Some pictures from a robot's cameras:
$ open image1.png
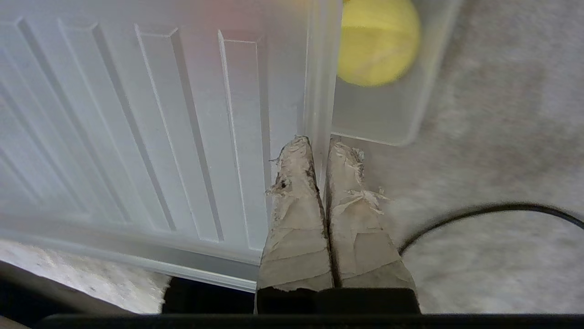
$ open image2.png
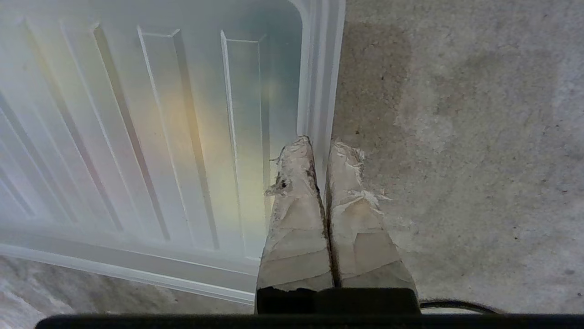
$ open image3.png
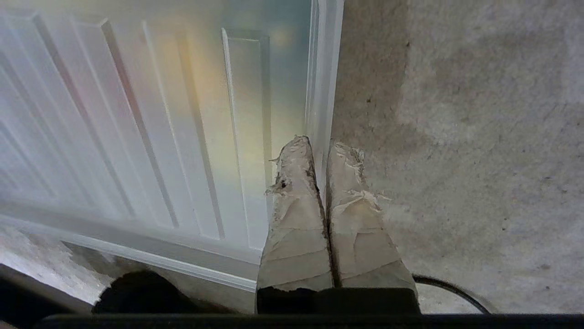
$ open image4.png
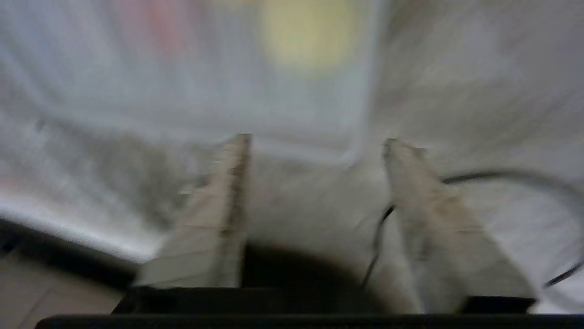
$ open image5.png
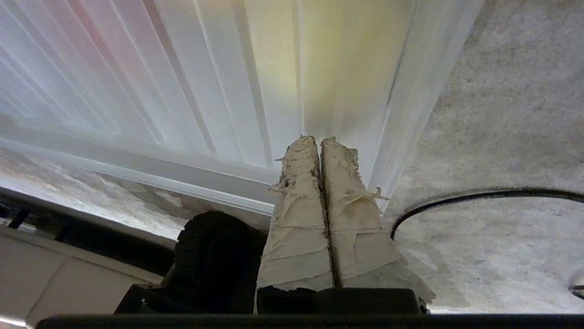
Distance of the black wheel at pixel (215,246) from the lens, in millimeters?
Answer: 535 millimetres
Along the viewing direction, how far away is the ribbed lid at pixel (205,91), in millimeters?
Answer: 225 millimetres
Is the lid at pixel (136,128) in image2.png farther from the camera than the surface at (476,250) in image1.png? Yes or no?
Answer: No
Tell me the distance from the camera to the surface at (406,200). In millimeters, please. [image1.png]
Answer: 313 millimetres
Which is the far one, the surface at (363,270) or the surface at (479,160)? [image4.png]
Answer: The surface at (363,270)
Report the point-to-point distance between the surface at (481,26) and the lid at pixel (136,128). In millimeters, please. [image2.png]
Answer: 222 millimetres
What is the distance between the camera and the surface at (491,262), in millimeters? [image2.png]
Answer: 225 millimetres
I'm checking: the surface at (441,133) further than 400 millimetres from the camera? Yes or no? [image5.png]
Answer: No
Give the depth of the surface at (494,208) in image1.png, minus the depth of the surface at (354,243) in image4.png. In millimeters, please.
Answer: -150 millimetres
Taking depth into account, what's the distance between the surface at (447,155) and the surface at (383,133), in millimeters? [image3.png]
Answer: 44 millimetres
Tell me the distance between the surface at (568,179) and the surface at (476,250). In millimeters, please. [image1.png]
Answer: 114 millimetres
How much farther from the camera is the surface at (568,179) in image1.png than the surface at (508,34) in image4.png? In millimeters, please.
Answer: 62 millimetres
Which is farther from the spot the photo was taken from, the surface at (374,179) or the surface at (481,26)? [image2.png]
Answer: The surface at (374,179)
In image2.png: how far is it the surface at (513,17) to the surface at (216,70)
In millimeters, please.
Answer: 156 millimetres
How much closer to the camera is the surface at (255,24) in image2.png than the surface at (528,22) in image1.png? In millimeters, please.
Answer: 44 millimetres
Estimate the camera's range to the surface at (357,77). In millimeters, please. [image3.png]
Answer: 184 millimetres
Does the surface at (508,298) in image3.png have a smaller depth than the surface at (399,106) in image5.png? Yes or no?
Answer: No
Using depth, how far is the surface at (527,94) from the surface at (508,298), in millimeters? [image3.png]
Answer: 193 millimetres
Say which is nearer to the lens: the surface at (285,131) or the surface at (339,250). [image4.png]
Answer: The surface at (285,131)
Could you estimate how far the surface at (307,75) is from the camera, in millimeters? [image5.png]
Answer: 186 millimetres
